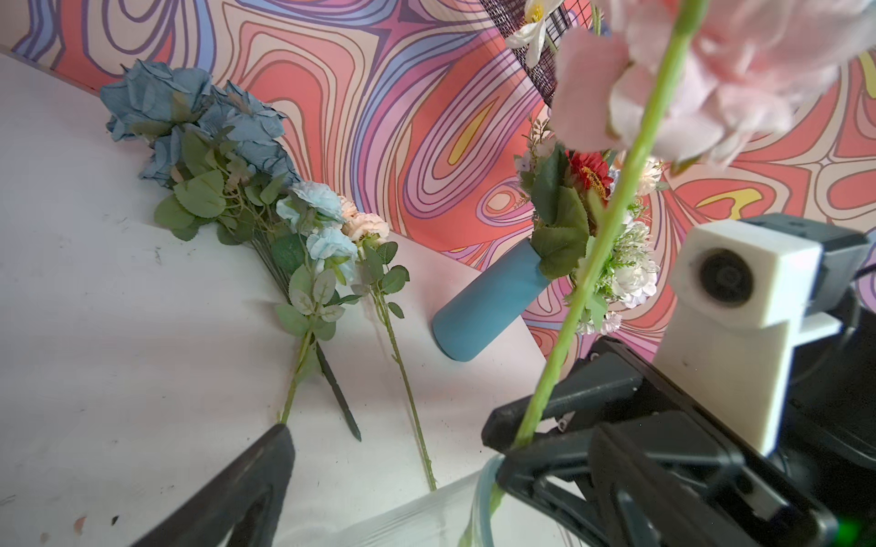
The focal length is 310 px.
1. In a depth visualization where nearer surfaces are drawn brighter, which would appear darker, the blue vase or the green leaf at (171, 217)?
The blue vase
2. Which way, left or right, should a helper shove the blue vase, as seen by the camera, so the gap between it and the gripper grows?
Right
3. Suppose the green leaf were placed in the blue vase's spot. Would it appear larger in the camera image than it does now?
No
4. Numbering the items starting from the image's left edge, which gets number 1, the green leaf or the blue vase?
The green leaf
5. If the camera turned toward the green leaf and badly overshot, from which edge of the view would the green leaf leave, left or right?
Right
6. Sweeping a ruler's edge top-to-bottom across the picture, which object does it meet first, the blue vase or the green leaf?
The green leaf
